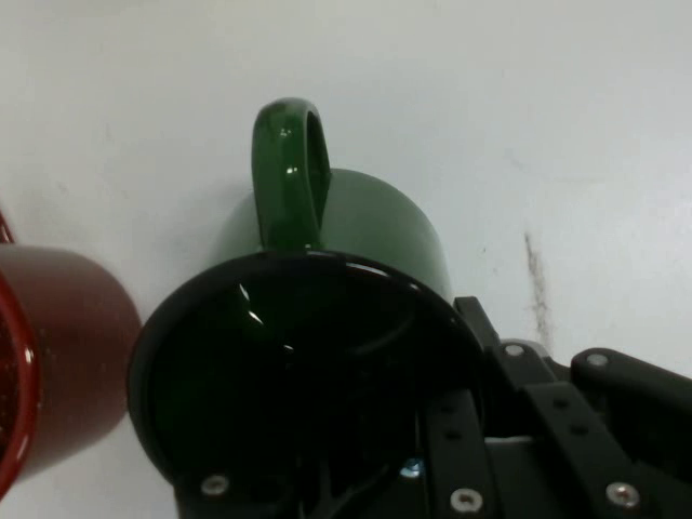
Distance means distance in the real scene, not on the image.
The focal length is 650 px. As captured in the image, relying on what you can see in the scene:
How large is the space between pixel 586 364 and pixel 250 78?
187 mm

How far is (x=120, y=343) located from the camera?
24.8 cm

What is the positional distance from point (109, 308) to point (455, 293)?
0.436 feet

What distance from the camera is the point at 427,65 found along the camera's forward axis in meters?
0.264

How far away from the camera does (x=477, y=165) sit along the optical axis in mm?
261

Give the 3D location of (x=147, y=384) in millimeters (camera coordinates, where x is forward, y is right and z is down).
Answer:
(155, -47, 30)

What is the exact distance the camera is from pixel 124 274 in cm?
27.4

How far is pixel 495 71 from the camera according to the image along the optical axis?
26.1 centimetres

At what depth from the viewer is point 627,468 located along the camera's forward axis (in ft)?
0.319

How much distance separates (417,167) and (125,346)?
0.134 m

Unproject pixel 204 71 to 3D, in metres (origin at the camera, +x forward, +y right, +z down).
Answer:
(0.275, -0.059, -0.078)

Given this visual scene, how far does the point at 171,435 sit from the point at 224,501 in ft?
0.221

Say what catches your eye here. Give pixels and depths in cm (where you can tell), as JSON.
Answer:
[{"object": "red mug", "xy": [54, 358], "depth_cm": 19.6}, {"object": "green mug", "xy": [335, 270]}]

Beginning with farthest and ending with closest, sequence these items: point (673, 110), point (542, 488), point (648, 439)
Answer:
1. point (673, 110)
2. point (648, 439)
3. point (542, 488)

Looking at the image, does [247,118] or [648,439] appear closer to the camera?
[648,439]

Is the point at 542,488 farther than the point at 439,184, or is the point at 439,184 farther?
the point at 439,184

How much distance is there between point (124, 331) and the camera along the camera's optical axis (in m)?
0.255

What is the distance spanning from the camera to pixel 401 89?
265 millimetres
